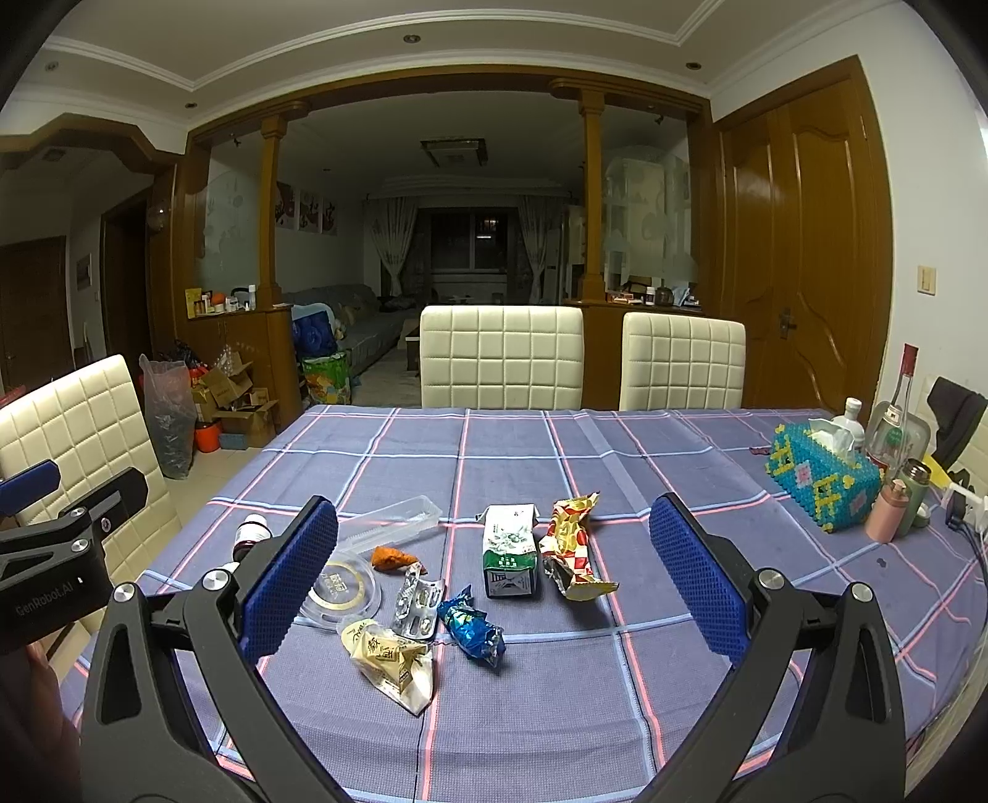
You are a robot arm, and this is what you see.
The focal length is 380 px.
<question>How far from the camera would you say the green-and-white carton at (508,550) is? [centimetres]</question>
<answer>34.0</answer>
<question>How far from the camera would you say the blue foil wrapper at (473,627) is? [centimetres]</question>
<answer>25.4</answer>
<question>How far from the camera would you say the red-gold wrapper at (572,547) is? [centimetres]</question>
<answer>34.8</answer>
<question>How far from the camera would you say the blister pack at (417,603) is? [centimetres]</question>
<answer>30.6</answer>
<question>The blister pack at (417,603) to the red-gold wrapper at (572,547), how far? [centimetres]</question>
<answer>15.7</answer>
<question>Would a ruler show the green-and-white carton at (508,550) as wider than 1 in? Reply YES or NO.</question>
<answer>YES</answer>
